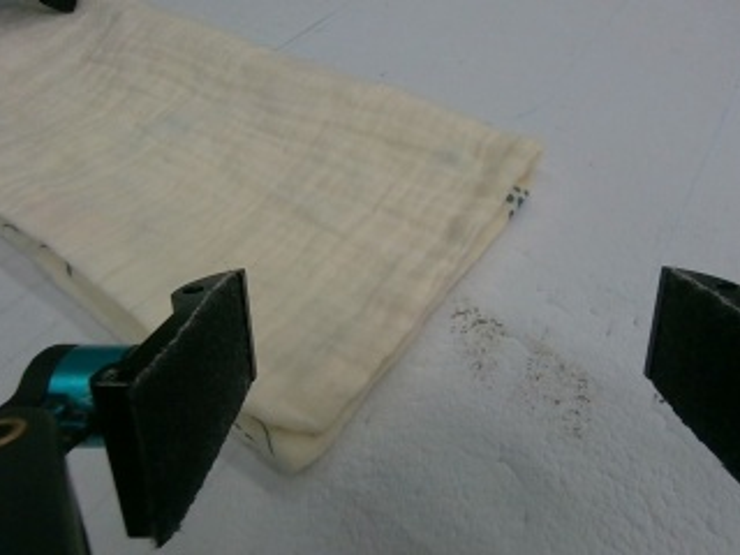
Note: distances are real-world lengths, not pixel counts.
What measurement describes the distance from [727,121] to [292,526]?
0.236 m

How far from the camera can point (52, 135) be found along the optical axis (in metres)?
0.229

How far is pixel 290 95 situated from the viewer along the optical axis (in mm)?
229

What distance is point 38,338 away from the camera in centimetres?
16.5

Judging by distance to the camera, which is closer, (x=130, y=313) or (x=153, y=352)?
(x=153, y=352)

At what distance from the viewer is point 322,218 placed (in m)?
0.189

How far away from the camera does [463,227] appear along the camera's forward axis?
0.578 feet

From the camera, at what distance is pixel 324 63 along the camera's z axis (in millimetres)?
253

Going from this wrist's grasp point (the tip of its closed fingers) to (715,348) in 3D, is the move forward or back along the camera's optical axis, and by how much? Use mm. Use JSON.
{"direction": "back", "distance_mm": 34}

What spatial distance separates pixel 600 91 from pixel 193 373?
225 mm

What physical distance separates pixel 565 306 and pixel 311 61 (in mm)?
177

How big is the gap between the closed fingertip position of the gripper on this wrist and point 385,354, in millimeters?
43

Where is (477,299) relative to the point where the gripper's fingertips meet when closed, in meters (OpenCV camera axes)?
(0.021, 0.001, 0.053)

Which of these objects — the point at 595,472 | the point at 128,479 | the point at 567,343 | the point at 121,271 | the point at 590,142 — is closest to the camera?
the point at 128,479

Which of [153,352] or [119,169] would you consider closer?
[153,352]

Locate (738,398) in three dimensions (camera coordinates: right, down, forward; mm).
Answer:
(56, 19, 73)

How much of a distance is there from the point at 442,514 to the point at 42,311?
14.3cm

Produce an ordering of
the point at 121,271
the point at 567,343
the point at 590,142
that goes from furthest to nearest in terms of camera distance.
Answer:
the point at 590,142, the point at 121,271, the point at 567,343

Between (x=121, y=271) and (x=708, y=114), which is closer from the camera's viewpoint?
(x=121, y=271)

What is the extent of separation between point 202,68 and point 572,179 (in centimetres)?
18.2

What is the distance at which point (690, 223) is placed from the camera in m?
0.179

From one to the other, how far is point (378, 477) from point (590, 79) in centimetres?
20.7

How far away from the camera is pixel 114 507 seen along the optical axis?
0.133 meters

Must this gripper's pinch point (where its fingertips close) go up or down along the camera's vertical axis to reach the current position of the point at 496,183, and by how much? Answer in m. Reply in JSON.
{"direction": "up", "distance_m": 0.041}

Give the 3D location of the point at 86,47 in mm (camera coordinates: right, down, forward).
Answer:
(-150, -122, 273)

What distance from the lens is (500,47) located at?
25.4 cm

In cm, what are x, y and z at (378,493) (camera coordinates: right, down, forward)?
(0.2, 5.6, 13.1)
